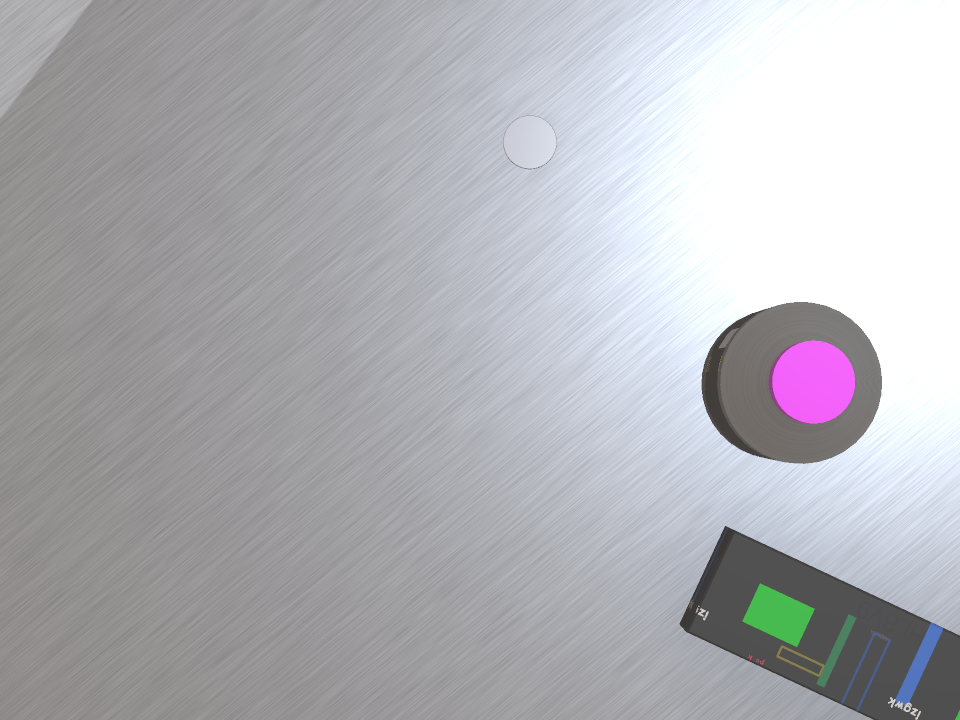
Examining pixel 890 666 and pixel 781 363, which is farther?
pixel 890 666

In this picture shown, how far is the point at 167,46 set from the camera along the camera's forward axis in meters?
1.127

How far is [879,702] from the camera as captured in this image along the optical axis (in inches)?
42.63

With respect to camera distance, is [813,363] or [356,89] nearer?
[813,363]

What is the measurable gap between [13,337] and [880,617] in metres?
0.367

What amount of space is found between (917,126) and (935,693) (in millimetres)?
230

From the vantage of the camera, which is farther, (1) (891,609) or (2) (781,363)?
(1) (891,609)

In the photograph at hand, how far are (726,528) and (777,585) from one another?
0.040 meters

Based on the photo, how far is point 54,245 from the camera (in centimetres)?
112.5

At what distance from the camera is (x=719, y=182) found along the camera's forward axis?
1126 millimetres

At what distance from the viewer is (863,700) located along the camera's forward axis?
1083 mm

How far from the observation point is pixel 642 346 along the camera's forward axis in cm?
112.5

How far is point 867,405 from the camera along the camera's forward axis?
102.9 cm

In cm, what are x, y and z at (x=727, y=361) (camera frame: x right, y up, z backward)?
(9.3, -0.1, -103.4)

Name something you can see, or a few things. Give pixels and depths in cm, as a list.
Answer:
- bottle (792, 383): 99.7 cm

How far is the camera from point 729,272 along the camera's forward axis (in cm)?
112.5

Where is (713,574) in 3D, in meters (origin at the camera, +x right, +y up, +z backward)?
(0.092, -0.084, -1.084)

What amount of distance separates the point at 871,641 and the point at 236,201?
31.1cm
